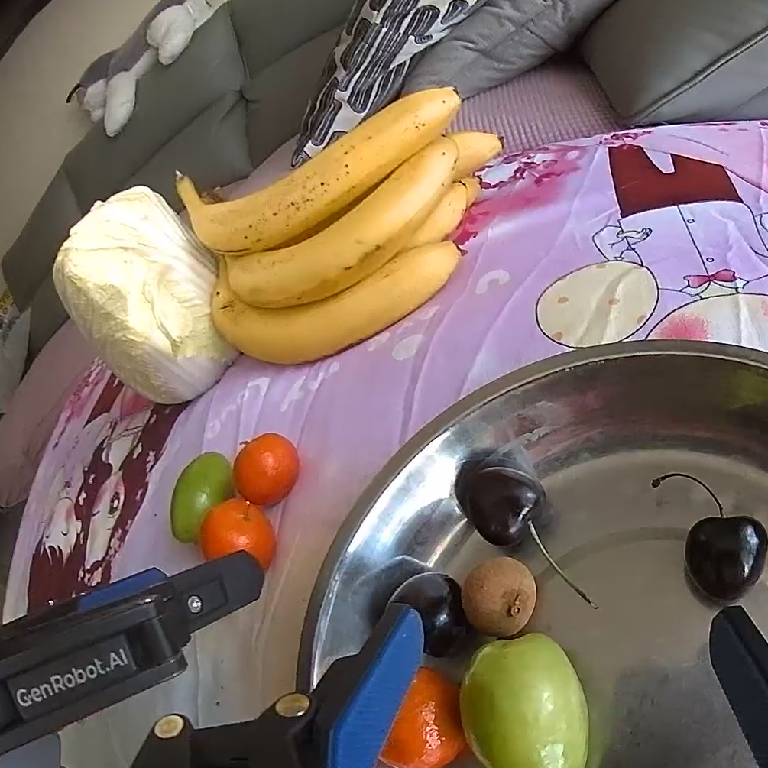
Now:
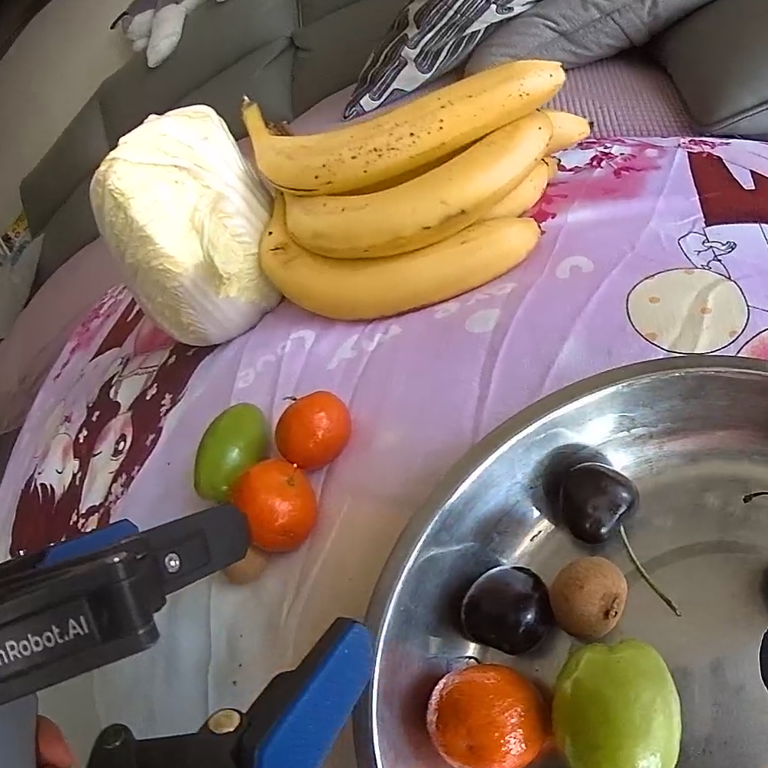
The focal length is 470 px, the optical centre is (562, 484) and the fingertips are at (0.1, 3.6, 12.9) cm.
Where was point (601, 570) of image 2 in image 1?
[501, 569]
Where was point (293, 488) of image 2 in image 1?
[249, 523]
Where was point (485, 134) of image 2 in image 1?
[392, 169]
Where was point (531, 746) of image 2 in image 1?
[447, 741]
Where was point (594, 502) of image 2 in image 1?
[498, 504]
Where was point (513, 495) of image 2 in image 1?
[427, 506]
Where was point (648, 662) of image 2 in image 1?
[542, 653]
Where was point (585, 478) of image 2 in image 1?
[488, 482]
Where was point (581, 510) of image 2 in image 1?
[486, 513]
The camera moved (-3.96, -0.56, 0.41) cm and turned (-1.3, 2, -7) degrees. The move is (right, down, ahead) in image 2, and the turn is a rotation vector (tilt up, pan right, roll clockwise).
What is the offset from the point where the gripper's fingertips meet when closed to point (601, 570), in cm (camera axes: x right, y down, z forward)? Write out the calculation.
Match in image 1: (501, 569)
Lens distortion: small
Without the rotation = (501, 569) rotated by (1.3, -2, 7) degrees = (475, 549)
Shift in x = 475 - 601 = -126 px
Pixels from centre = 475 - 562 = -87 px
Depth = (focal length · move right - pixels from centre · move ahead) / shift = (470 · (-3.96) - (-87) · 0.41) / (-126) = (-1861.2 - (-35.67)) / (-126) = -1825.53 / (-126) = 14.5 cm
Right of the camera = (x - centre x) · depth / focal length = (601 - 562) · 14.5 / 470 = 1.2 cm
Down from the camera = (y - centre y) · depth / focal length = (570 - 484) · 14.5 / 470 = 2.7 cm
From the fingertips = (right, down, depth) - fingertips = (1.2, 2.7, 14.5) - (0.1, 3.6, 12.9) = (1.1, -0.9, 1.6) cm
Between the fingers? no
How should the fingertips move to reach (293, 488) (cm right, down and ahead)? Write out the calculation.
Match in image 1: (249, 523)
Lens distortion: too large to triangulate
Depth by eye ≈ 17.2 cm
Right of the camera ≈ -11.2 cm
Down from the camera ≈ 0.2 cm
From the fingertips = (right, down, depth) - fingertips = (-11.2, 0.2, 17.2) - (0.1, 3.6, 12.9) = (-11.3, -3.4, 4.3) cm
Between the fingers? no
